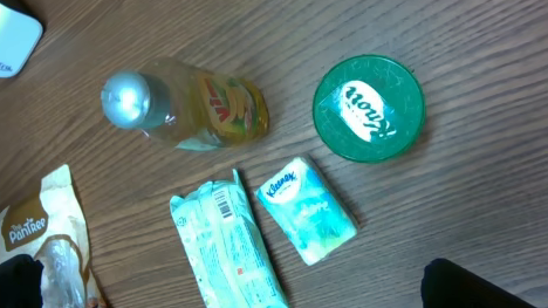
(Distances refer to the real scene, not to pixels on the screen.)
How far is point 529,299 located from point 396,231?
3.73 inches

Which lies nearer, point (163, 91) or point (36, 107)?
point (163, 91)

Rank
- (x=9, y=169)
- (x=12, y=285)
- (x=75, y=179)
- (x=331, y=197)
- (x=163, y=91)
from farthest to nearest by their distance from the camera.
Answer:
(x=9, y=169) → (x=75, y=179) → (x=331, y=197) → (x=163, y=91) → (x=12, y=285)

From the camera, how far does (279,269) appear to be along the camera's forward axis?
34.3 cm

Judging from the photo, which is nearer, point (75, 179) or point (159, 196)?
point (159, 196)

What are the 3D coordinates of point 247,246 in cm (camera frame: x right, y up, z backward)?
(-2.3, -7.8, -32.6)

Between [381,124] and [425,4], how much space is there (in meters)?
0.128

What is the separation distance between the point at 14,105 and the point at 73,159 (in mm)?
120

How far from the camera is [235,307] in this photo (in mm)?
334

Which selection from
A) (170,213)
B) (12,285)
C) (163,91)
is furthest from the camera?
(170,213)

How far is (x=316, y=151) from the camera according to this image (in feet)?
1.069

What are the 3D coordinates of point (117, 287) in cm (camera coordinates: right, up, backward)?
(-17.1, -14.5, -40.5)

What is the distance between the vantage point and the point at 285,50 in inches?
12.98

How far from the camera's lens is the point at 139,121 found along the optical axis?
0.637 feet

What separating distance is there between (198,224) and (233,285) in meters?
0.061

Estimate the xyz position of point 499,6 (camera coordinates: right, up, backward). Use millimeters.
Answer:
(159, 105, -278)

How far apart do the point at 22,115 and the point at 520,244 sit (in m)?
0.520

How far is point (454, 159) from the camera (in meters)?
0.292

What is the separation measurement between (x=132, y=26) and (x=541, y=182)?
37.9cm

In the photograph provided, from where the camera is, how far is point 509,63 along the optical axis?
0.278m

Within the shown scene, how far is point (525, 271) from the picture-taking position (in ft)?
0.925

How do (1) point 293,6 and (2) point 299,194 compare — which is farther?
(1) point 293,6

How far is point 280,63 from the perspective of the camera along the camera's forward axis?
0.332 meters
